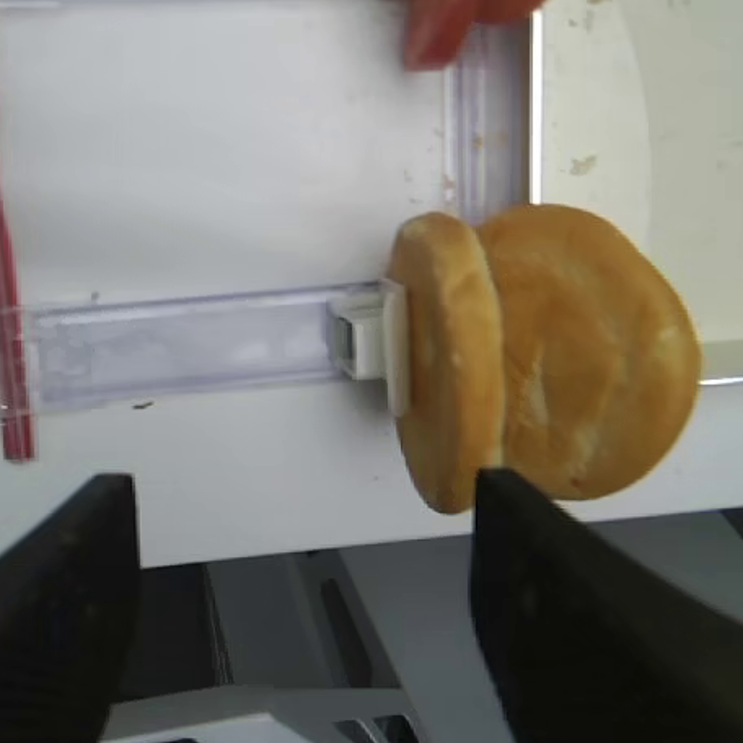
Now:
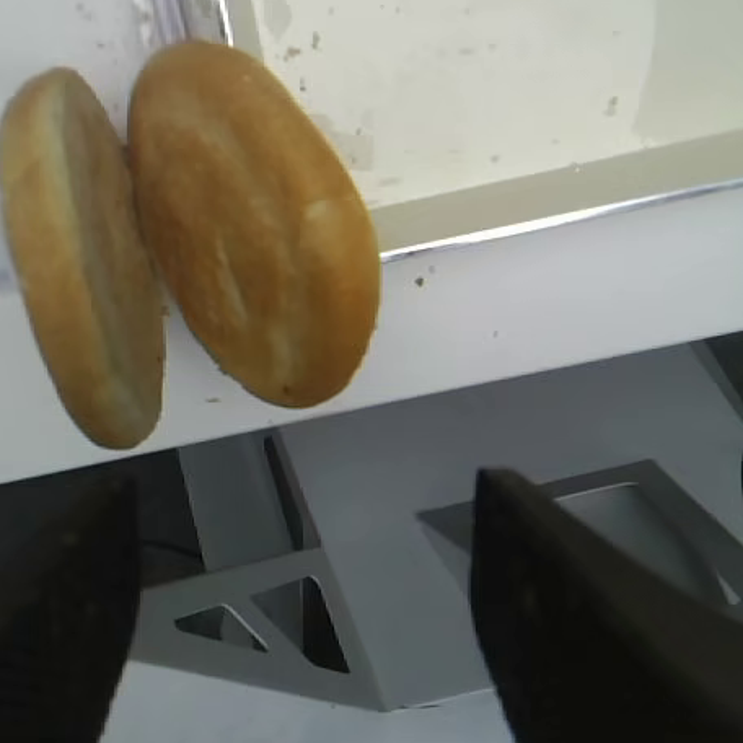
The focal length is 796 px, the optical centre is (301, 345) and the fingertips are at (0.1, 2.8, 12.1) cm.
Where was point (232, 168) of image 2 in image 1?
[583, 298]
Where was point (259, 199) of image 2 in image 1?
[607, 323]
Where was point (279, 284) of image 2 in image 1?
[604, 391]
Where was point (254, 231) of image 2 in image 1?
[592, 347]
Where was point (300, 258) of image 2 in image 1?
[641, 369]
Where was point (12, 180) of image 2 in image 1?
[454, 283]
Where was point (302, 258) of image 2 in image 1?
[644, 369]
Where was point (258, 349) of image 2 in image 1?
[551, 446]
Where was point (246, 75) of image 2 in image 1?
[614, 232]
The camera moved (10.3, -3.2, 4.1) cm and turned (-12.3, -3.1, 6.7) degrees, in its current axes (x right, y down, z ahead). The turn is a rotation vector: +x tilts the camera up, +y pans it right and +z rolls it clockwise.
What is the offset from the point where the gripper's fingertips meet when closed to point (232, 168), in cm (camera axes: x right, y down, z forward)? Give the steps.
In image 1: (583, 298)
Lens distortion: small
Without the rotation = (583, 298) rotated by (12.3, 3.1, -6.7) degrees = (627, 81)
Disparity in x = 627 − 232 = 395 px
Pixels from centre = 627 − 301 = 326 px
Depth = (focal length × move right − pixels from centre × move ahead) ÷ disparity = (796 × 10.3 − 326 × 4.1) ÷ 395 = (8198.8 − 1336.6) ÷ 395 = 6862.2 ÷ 395 = 17.4 cm
Right of the camera = (x − centre x) × depth ÷ focal length = (232 − 301) × 17.4 ÷ 796 = -1.5 cm
Down from the camera = (y − centre y) × depth ÷ focal length = (168 − 345) × 17.4 ÷ 796 = -3.9 cm
Offset = (right, down, depth) − fingertips = (-1.5, -3.9, 17.4) − (0.1, 2.8, 12.1) = (-1.6, -6.7, 5.3) cm
If I closed now, would that point be between the fingertips? no
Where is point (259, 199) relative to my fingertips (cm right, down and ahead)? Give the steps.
In image 1: (607, 323)
Lens distortion: small
Without the rotation = (607, 323) rotated by (12.3, 3.1, -6.7) degrees = (654, 105)
Disparity in x = 654 − 259 = 395 px
Pixels from centre = 654 − 301 = 353 px
Depth = (focal length × move right − pixels from centre × move ahead) ÷ disparity = (796 × 10.3 − 353 × 4.1) ÷ 395 = (8198.8 − 1447.3) ÷ 395 = 6751.5 ÷ 395 = 17.1 cm
Right of the camera = (x − centre x) × depth ÷ focal length = (259 − 301) × 17.1 ÷ 796 = -0.9 cm
Down from the camera = (y − centre y) × depth ÷ focal length = (199 − 345) × 17.1 ÷ 796 = -3.1 cm
Offset = (right, down, depth) − fingertips = (-0.9, -3.1, 17.1) − (0.1, 2.8, 12.1) = (-1.0, -5.9, 5.0) cm
If I closed now, would that point be between the fingertips? no
